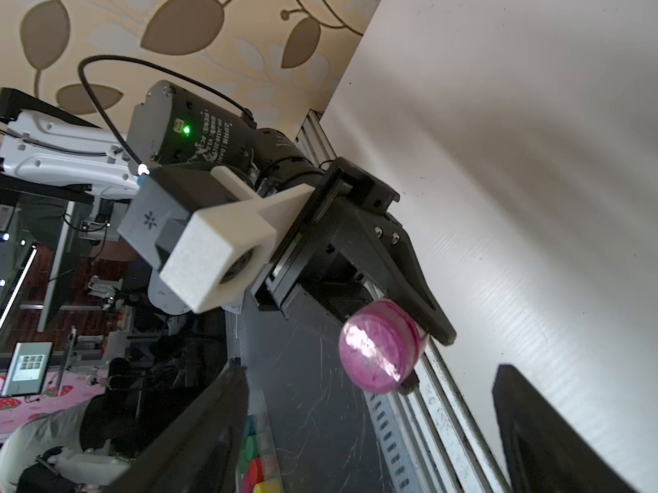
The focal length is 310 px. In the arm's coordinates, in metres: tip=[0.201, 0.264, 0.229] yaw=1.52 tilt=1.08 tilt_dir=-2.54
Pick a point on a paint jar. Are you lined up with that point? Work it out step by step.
Paint jar: pixel (383, 342)
Where the gripper would land, going straight down: (591, 349)
Error right in the picture ≈ -0.022 m
Error up in the picture ≈ 0.010 m
Picture right, in the arm's axes = (cos(yaw), sin(yaw)) = (cos(1.52), sin(1.52)) = (0.051, 0.999)
Picture up, in the arm's axes = (-sin(yaw), cos(yaw)) = (-0.999, 0.051)
Move = error right · picture right + error up · picture up = -0.022 · (0.051, 0.999) + 0.010 · (-0.999, 0.051) = (-0.011, -0.021) m
Goal = tip + move = (0.201, 0.264) + (-0.011, -0.021) = (0.190, 0.243) m
Length of the move = √((-0.011)² + (-0.021)²) = 0.024 m
Lined up (within 0.02 m)? 0.024 ≥ 0.02, so no
